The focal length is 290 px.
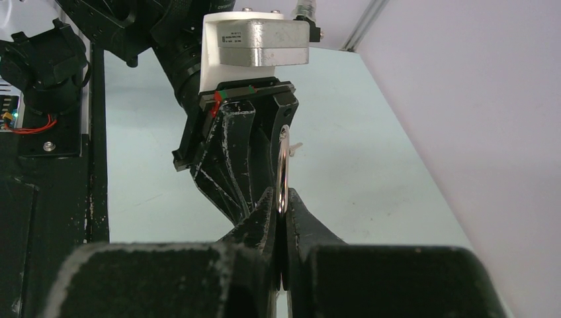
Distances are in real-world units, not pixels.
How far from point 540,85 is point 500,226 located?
0.941 ft

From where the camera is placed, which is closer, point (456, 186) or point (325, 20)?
point (456, 186)

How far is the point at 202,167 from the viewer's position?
237mm

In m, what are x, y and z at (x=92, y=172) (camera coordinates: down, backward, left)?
(0.019, -0.426, 0.287)

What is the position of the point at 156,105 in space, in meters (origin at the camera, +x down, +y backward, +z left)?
(-0.103, -0.529, 0.236)

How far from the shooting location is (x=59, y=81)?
376 millimetres

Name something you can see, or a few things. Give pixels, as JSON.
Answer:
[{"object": "keyring", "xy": [283, 162]}]

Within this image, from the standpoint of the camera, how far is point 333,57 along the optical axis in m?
0.850

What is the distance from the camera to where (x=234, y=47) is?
0.161 m

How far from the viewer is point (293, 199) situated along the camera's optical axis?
121mm

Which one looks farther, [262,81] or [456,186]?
[456,186]

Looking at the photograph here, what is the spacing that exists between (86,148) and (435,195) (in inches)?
28.44

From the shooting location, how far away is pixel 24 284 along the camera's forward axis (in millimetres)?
327

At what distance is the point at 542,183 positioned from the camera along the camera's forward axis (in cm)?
53.0

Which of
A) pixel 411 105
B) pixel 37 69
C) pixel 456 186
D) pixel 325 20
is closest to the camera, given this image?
pixel 37 69

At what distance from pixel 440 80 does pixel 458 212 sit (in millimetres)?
321

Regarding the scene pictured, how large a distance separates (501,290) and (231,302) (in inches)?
30.84

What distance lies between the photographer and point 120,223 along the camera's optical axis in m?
0.402
